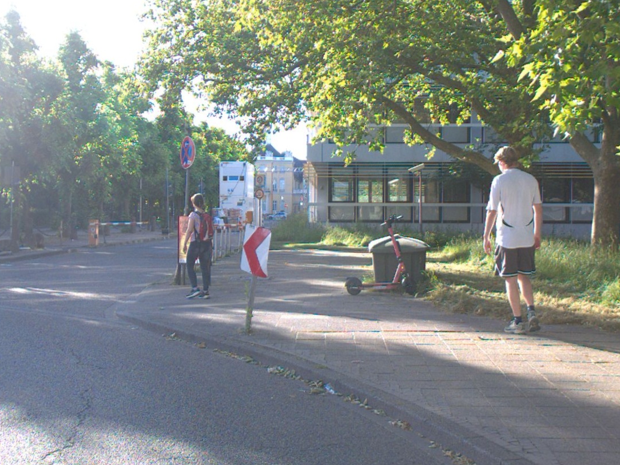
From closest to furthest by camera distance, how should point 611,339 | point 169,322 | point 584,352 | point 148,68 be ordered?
point 584,352 < point 611,339 < point 169,322 < point 148,68

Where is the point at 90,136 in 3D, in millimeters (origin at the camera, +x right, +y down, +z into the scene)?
(-10968, -4550, 45510)

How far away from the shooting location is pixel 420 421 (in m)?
6.39

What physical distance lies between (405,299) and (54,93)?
28.7m

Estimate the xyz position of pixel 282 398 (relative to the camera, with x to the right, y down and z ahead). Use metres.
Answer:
(-0.22, 1.23, 7.23)

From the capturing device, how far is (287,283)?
59.9ft

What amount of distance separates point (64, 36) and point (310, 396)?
138 feet

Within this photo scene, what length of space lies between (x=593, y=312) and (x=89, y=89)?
37.4 meters

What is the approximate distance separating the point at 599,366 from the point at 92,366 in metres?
4.63

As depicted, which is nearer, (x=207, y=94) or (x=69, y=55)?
(x=207, y=94)

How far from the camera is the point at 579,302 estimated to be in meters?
12.9

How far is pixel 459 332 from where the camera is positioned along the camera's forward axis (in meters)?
10.1

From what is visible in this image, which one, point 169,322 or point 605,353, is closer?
point 605,353

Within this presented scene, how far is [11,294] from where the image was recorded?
16.3 metres

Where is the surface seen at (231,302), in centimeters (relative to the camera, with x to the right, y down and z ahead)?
(-120, 103, 1413)

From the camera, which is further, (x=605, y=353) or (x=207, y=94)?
(x=207, y=94)

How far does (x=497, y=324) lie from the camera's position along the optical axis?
10772 mm

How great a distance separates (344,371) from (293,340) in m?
1.74

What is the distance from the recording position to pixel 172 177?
218 feet

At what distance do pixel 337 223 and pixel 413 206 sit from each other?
3.78m

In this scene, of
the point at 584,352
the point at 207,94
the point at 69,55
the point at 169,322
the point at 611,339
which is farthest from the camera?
the point at 69,55

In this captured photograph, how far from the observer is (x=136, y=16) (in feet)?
92.0

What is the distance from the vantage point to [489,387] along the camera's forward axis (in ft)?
23.5
